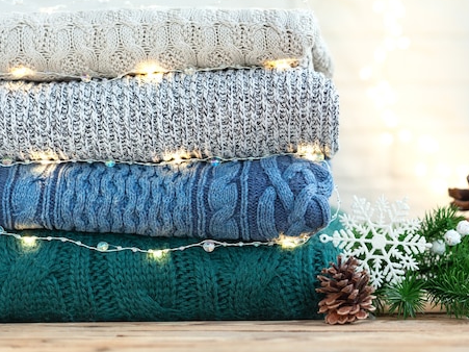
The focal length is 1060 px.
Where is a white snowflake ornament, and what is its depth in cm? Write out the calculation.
Pixel: (380, 239)
Endpoints: (340, 217), (417, 265)
Size in pixels = √((417 − 340)² + (265 − 217)²) = 91 px
Real size ≈ 6.6 cm
Depth = focal length × real size / size in pixels = 1060 × 6.6 / 91 = 76.9 cm
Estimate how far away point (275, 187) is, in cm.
74.2
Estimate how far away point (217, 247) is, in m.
0.765
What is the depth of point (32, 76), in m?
0.778
